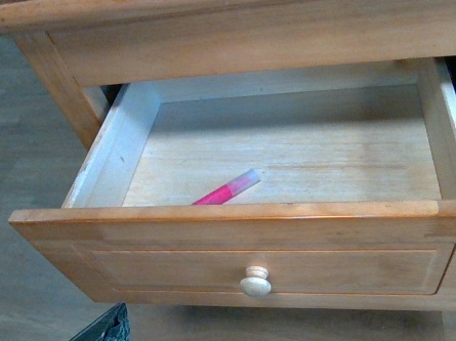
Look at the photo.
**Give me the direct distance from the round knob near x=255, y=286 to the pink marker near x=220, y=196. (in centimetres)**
13.6 cm

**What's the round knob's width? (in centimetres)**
2.1 cm

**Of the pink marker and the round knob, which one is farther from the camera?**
the pink marker

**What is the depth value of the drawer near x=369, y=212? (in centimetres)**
26.0 cm

